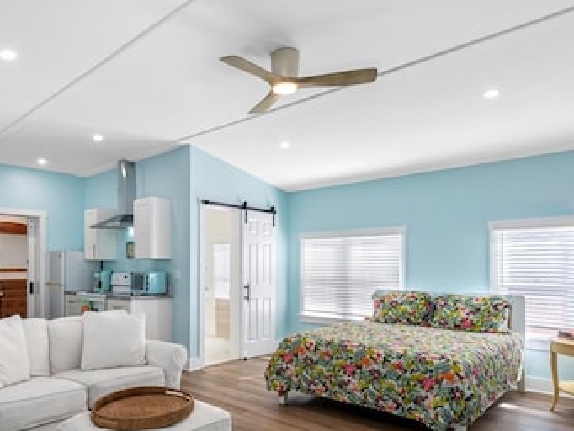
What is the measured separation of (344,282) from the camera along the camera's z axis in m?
6.30

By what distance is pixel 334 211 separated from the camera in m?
6.48

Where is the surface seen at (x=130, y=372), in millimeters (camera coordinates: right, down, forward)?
(-1138, 1143, 2970)

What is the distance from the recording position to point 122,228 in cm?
600

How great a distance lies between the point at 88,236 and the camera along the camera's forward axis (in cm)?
623

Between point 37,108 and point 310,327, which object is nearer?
point 37,108

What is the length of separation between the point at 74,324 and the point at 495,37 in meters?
3.47

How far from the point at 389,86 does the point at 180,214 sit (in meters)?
2.72

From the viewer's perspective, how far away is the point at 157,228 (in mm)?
5261

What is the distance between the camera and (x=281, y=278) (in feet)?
21.8

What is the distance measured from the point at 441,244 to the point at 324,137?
6.48 feet

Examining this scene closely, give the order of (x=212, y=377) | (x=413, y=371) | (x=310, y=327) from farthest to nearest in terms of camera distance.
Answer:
(x=310, y=327) → (x=212, y=377) → (x=413, y=371)

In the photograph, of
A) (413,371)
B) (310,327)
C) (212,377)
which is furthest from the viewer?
(310,327)

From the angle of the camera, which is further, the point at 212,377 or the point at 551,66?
the point at 212,377

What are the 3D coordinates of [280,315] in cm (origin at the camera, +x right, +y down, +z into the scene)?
(-13, 152, 658)

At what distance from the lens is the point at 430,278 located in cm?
564

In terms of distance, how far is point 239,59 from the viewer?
2762mm

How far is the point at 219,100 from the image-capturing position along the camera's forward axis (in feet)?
13.2

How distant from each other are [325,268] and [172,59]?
13.1 ft

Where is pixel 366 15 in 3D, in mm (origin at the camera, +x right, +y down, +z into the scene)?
(428, -1156, 2895)

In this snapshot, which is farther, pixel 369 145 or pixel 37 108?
pixel 369 145

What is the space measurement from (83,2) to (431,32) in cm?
210

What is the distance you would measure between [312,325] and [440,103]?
3.57 m
